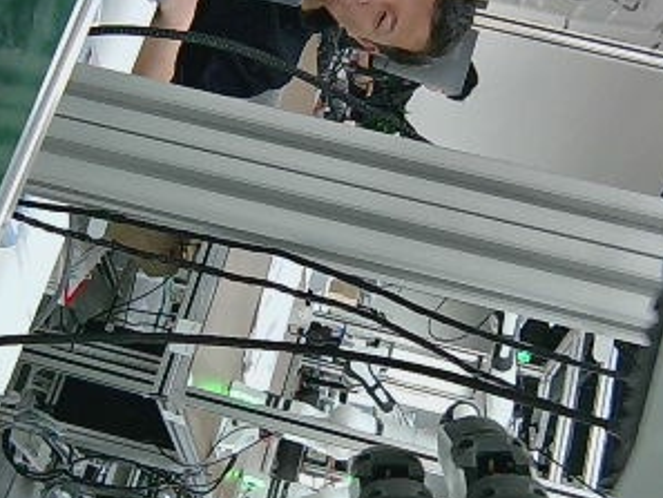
Relative to the camera, pixel [559, 307] sits at a depth of 43.5 centimetres.
The straight-line distance between pixel [106, 130] and pixel [333, 266] is 12.0 centimetres.
Going straight from pixel [362, 235] to pixel [559, 307] covers 8.8 centimetres.
Along the camera's viewing axis, pixel [340, 164] is 45.8 centimetres out.
The picture puts pixel [304, 144] at a depth of 46.6 centimetres.
From the look of it, pixel [362, 235] is 44.8 centimetres from the camera.
The picture puts pixel [507, 295] at a depth of 43.8 centimetres.
